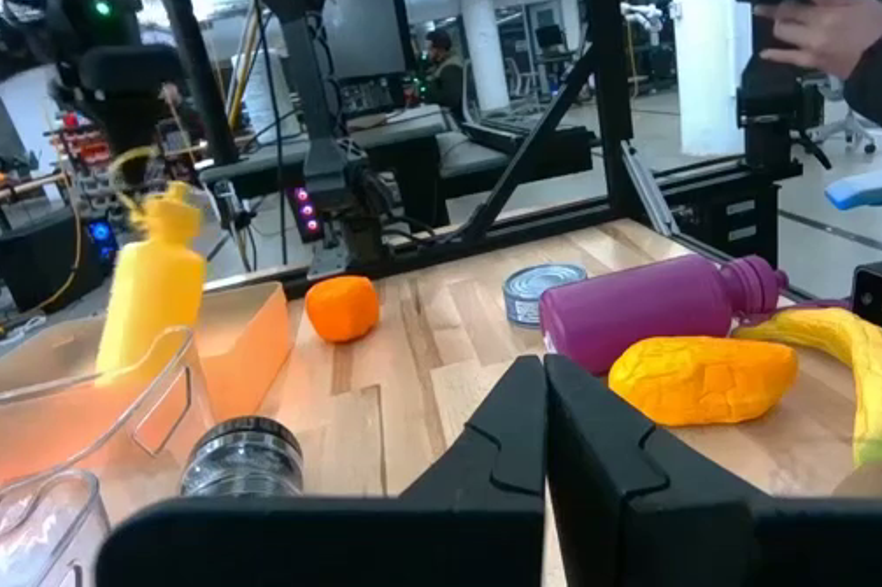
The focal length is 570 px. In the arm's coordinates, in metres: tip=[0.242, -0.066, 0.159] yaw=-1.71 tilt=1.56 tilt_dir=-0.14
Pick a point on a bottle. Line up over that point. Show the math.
Bottle: at (149, 289)
Where the gripper would land: below the picture
Gap right in the picture: about -0.300 m
Gap up in the picture: about 0.323 m
Picture right, in the arm's axes = (cos(yaw), sin(yaw)) = (cos(-1.71), sin(-1.71)) = (-0.139, -0.990)
Picture up, in the arm's axes = (-sin(yaw), cos(yaw)) = (0.990, -0.139)
Move = gap right * picture right + gap up * picture up = -0.300 * (-0.139, -0.990) + 0.323 * (0.990, -0.139) = (0.361, 0.252) m
Target = tip + move = (0.242, -0.066) + (0.361, 0.252) = (0.603, 0.186) m
Distance to move = sqrt(0.361^2 + 0.252^2) = 0.440 m
Lined up before moving (within 0.02 m)? 0.440 >= 0.02, so no
